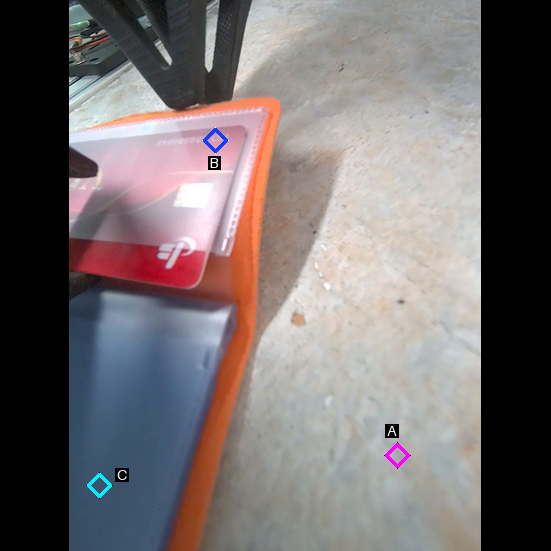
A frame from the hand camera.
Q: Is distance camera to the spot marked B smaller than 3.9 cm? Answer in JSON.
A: {"result": false}
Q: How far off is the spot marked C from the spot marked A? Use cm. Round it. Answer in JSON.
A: {"result_cm": 5}
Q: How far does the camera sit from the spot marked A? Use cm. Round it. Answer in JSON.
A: {"result_cm": 7}
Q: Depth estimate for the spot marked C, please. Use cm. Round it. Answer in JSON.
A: {"result_cm": 6}
